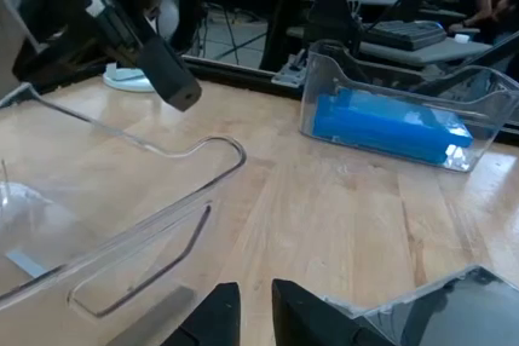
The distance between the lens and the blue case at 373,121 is 52.2 cm.
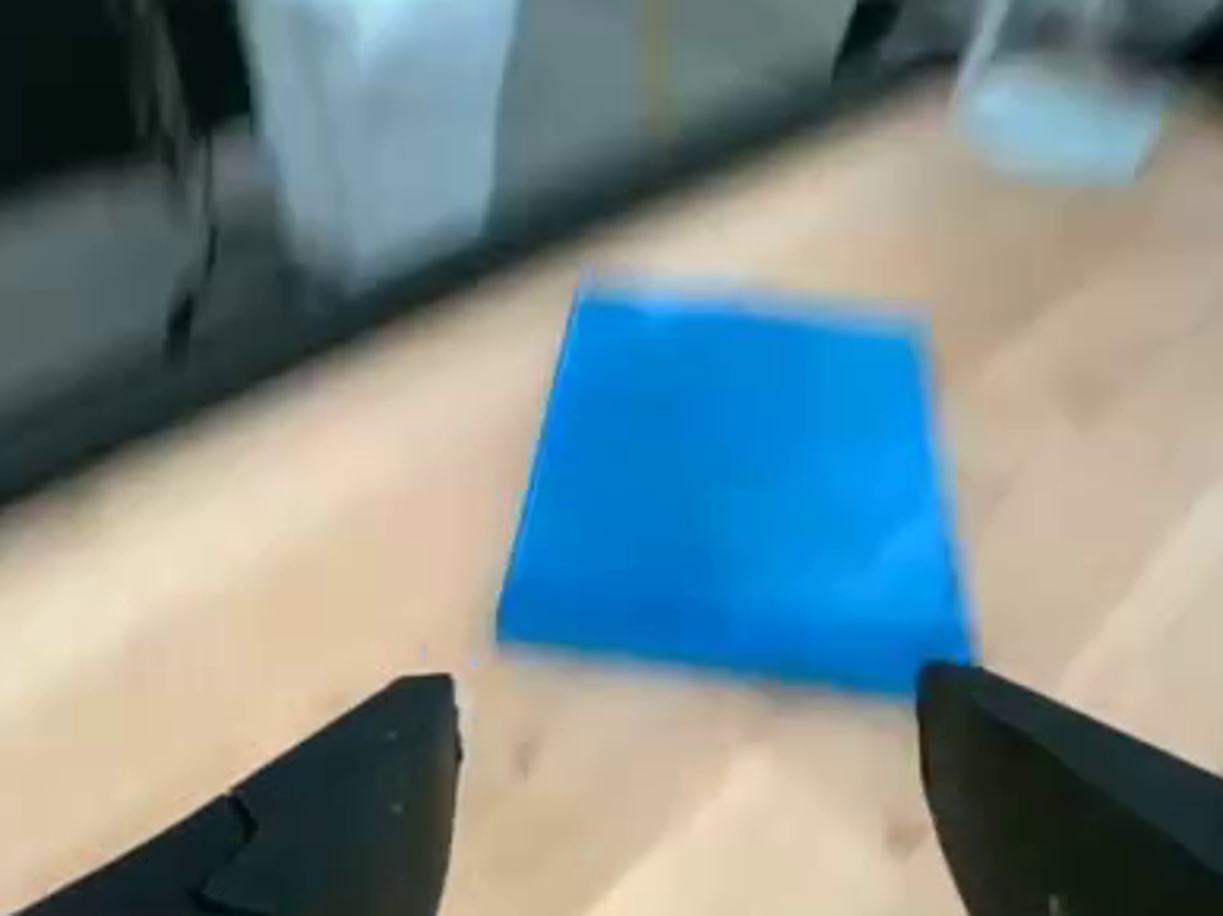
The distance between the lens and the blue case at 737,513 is 32.5 cm.
